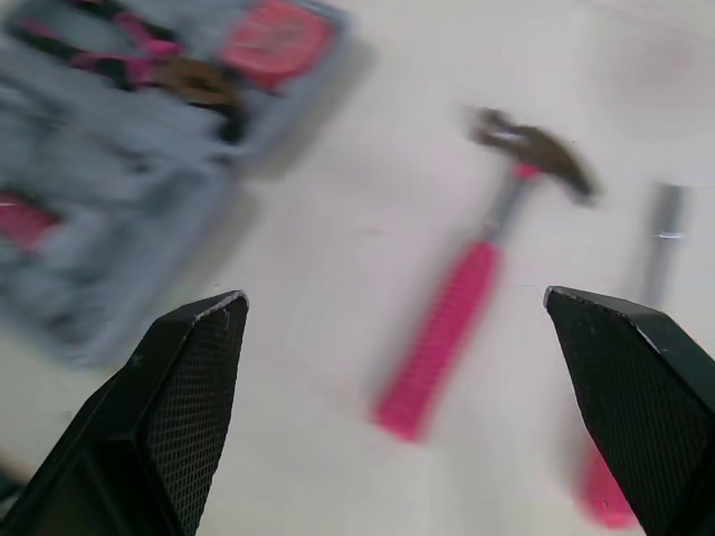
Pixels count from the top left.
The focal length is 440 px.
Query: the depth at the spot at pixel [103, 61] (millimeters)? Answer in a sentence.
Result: In this image, the depth of the spot at pixel [103, 61] is roughly 257mm.
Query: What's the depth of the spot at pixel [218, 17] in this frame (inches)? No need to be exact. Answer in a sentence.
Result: The spot at pixel [218, 17] lies at roughly 10in from the camera.
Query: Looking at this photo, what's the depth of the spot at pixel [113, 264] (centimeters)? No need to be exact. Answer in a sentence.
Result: The distance between the lens and the spot at pixel [113, 264] is 21cm.
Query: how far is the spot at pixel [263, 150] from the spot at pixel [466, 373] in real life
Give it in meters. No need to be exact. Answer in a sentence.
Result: The straight-line distance between the spot at pixel [466, 373] and the spot at pixel [263, 150] is 0.16m.
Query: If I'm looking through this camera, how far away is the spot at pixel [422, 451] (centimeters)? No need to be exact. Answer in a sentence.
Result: The spot at pixel [422, 451] sits 19cm from the camera.
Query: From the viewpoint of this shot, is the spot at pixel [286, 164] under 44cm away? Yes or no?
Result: yes
